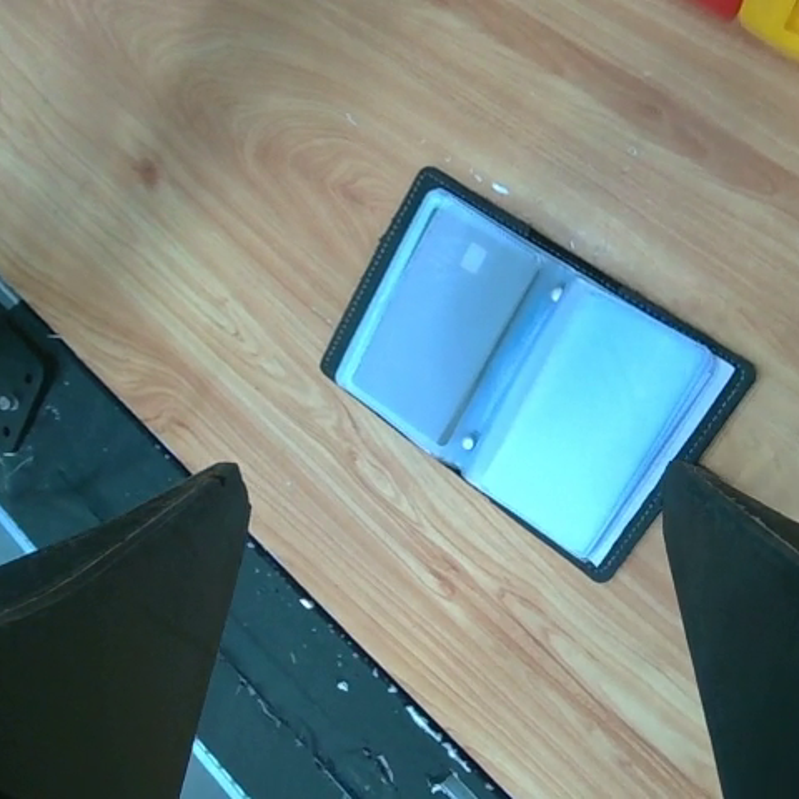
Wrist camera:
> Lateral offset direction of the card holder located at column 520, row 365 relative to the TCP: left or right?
Right.
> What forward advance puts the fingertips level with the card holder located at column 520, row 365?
4.3 in.
